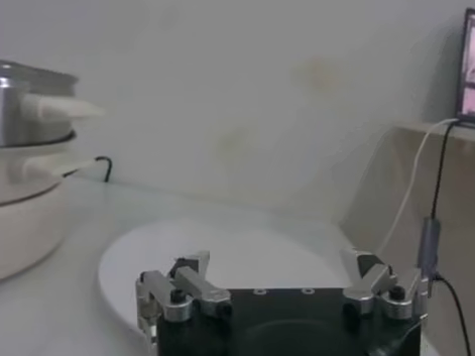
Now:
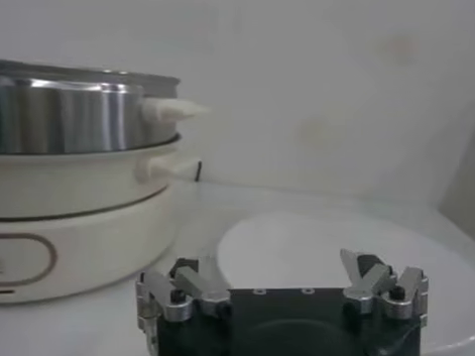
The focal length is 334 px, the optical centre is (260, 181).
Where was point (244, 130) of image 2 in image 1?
[159, 134]
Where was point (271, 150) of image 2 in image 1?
[185, 157]
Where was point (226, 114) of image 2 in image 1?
[141, 116]
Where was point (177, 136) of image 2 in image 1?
[71, 136]
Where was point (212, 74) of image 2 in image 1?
[130, 73]
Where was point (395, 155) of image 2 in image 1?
[302, 173]
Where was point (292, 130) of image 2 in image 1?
[207, 139]
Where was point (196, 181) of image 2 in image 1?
[104, 181]
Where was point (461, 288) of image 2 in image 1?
hidden
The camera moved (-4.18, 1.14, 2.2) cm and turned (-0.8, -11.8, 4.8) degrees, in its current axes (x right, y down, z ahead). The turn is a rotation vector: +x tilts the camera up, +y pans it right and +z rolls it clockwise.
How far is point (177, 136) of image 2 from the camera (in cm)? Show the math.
In image 1: (71, 136)
Lens distortion: small
Without the rotation = (71, 136) rotated by (0.8, 11.8, -4.8) degrees = (150, 147)
Parallax in x = 150 - 177 = -27 px
Pixels from centre = 150 - 260 = -110 px
Depth = (focal length × move right - pixels from centre × move ahead) / parallax = (334 × (-4.18) - (-110) × 2.2) / (-27) = (-1396.12 - (-242)) / (-27) = -1154.12 / (-27) = 42.7 cm
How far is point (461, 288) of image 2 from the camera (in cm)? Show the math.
In image 1: hidden, so can't triangulate
Depth ≈ 37.0 cm
